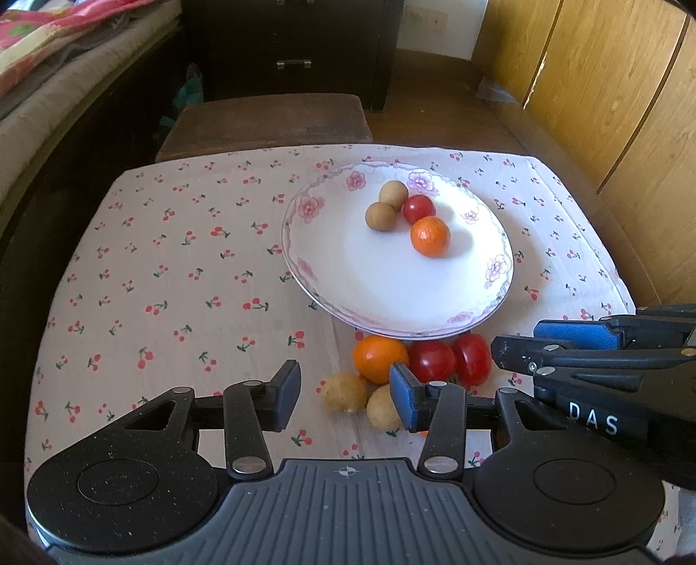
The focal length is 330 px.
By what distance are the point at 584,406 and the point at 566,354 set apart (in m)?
0.037

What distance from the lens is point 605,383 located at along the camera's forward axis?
0.073 metres

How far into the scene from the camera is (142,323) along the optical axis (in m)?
0.213

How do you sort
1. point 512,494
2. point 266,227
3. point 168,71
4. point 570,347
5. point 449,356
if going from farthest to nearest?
point 168,71 > point 266,227 > point 449,356 > point 570,347 > point 512,494

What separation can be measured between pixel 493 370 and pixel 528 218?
192 millimetres

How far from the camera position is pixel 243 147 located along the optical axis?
0.345 meters

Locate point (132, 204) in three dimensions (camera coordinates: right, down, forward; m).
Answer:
(-0.230, -0.096, 0.285)

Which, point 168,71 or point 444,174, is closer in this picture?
point 444,174

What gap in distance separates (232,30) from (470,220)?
2.577 ft

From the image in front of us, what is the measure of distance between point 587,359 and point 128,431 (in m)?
0.143

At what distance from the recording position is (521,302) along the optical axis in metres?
0.254

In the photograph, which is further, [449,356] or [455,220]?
[455,220]

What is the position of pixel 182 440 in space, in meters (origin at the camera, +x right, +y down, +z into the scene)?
(-0.040, 0.035, 0.065)

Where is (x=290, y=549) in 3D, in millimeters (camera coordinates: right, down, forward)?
(-9, 39, 38)

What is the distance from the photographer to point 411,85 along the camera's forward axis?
103.8cm

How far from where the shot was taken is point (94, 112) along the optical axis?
286 millimetres

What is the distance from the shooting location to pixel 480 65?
99.8cm

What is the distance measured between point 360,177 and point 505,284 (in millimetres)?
162

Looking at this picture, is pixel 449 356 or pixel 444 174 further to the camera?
pixel 444 174

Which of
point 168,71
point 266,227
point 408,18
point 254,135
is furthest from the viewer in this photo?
point 408,18

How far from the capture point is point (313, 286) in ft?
0.712

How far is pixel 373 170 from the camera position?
293 millimetres

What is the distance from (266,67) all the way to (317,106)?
19.05 inches
